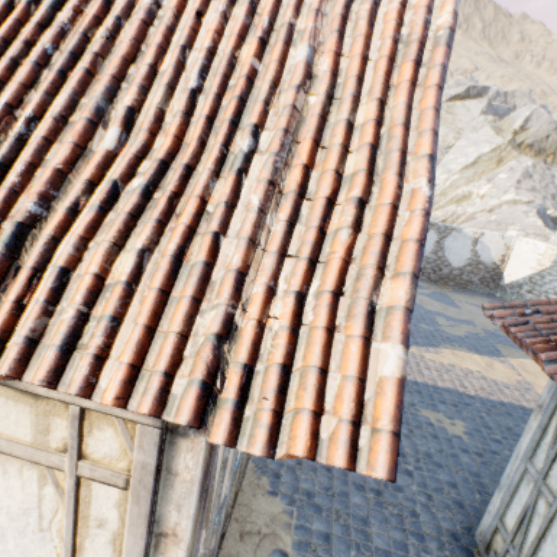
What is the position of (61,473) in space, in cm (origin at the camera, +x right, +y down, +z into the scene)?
(-124, 111, 240)

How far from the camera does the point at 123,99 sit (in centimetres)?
333

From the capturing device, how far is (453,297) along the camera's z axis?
74.3ft

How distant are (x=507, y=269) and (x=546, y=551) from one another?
76.5 ft

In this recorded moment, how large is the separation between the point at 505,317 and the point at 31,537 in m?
4.96

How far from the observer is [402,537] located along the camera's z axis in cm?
584

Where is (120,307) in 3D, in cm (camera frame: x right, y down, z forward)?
(-84, 16, 238)

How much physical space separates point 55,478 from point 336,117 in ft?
9.40

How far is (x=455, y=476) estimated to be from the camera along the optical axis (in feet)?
24.8

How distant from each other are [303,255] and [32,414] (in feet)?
5.70

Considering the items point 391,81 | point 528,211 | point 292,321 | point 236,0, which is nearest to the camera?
point 292,321

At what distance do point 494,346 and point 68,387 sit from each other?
1593 centimetres

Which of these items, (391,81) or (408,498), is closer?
(391,81)

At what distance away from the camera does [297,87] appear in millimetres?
3352

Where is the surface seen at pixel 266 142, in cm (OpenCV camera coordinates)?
(-9, -85, 314)

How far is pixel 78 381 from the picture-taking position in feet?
6.97

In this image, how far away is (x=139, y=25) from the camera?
367 cm

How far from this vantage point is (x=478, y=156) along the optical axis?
1739 inches

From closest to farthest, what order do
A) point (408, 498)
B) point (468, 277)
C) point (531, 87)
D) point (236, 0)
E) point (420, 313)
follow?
point (236, 0), point (408, 498), point (420, 313), point (468, 277), point (531, 87)

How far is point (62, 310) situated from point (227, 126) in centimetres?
157

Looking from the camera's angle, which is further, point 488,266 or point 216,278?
point 488,266

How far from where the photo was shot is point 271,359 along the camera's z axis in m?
2.32

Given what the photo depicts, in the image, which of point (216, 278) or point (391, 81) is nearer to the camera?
point (216, 278)
